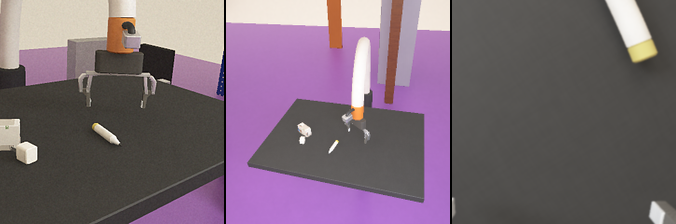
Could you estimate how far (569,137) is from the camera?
16.0cm

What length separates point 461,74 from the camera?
0.499 feet

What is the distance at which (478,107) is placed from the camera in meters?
0.155

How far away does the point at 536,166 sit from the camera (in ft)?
0.525

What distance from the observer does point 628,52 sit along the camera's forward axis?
0.524ft

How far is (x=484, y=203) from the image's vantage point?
0.159m
